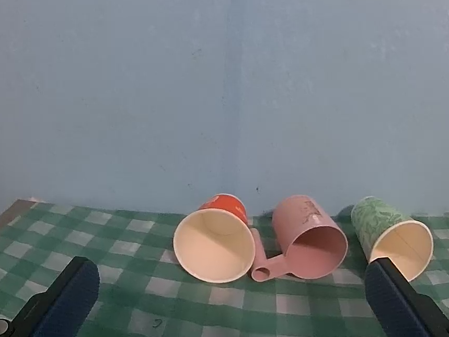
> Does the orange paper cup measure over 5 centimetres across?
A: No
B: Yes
B: Yes
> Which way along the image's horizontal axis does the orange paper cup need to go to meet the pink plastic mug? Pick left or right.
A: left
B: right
B: right
